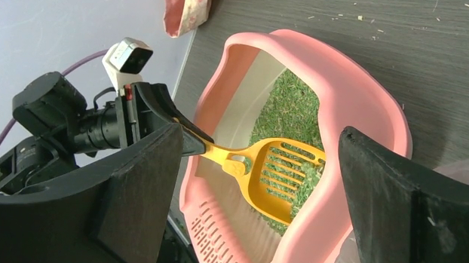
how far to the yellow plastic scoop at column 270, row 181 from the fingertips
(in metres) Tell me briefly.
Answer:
Something like 0.274 metres.
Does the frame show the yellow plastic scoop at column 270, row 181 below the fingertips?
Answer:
Yes.
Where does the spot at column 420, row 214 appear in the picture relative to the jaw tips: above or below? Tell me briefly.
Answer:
The spot at column 420, row 214 appears below the jaw tips in the picture.
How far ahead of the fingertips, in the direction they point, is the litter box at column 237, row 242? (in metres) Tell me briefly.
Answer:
Estimated 0.048 metres.
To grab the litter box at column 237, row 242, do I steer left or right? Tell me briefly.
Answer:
Hmm, left.
